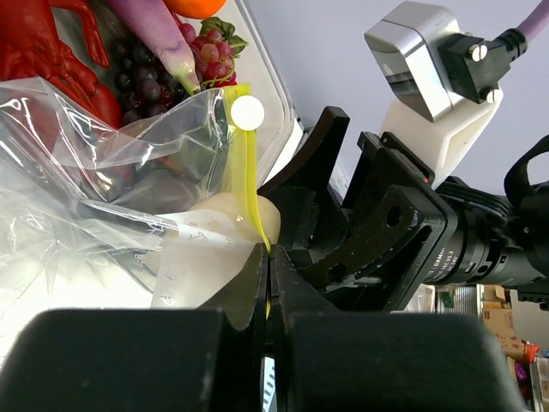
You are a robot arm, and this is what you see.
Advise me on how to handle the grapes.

Grip gently to avoid squashing them.

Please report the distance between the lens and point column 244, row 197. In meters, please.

0.152

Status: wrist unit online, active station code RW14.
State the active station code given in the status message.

The active station code is RW14.

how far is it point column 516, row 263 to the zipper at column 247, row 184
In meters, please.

0.150

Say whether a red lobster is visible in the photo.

Yes, at the top left.

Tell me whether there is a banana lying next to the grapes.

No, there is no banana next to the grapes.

